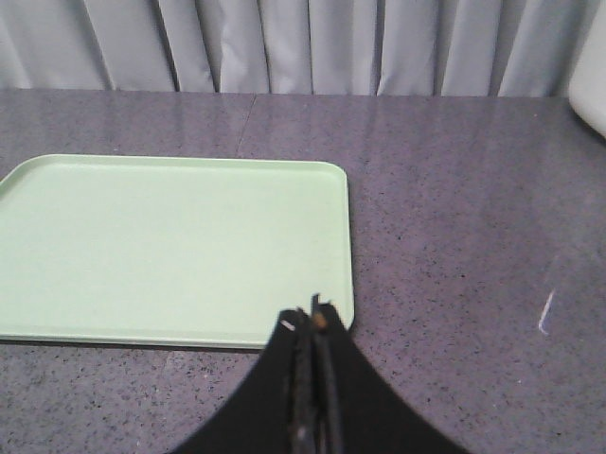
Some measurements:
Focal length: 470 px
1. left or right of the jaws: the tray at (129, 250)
Left, no doubt.
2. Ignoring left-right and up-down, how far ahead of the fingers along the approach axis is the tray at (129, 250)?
Looks like 29.5 centimetres.
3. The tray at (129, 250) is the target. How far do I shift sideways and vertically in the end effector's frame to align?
Move 16.3 centimetres left and 11.0 centimetres down.
